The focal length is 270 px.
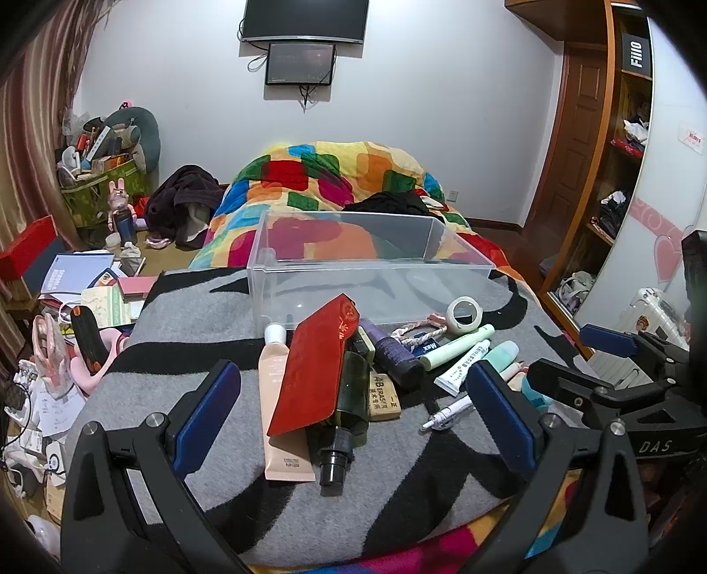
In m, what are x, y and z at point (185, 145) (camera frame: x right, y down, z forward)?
(-1.100, -0.913, 1.353)

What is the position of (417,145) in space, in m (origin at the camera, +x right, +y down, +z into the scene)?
(0.447, -0.982, 1.704)

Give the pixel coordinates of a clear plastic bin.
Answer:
[283, 283]

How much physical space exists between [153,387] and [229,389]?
0.485 ft

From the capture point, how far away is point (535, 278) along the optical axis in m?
1.618

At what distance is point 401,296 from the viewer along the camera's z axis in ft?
0.876

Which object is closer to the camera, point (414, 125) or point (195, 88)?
point (195, 88)

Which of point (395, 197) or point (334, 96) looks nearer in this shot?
point (395, 197)

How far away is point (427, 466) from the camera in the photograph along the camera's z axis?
0.151 meters

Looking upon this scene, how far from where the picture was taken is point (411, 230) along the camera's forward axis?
0.400m

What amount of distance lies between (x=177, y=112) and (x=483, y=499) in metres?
2.042

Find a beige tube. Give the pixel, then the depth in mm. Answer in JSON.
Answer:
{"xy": [288, 454], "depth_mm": 142}

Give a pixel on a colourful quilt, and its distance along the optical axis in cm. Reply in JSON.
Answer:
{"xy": [327, 177], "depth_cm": 86.9}

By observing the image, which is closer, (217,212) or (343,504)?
(343,504)

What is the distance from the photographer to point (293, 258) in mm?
381

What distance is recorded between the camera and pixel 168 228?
819mm

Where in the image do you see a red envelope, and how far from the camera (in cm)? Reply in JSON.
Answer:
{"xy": [314, 362], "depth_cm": 17.2}

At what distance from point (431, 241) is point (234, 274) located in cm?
29.1

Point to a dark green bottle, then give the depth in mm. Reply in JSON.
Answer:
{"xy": [351, 398], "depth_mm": 158}

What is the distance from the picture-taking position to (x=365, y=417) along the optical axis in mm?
153

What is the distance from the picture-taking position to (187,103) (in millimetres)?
1184

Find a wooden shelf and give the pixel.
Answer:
(619, 177)

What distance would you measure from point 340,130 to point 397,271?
5.395 feet
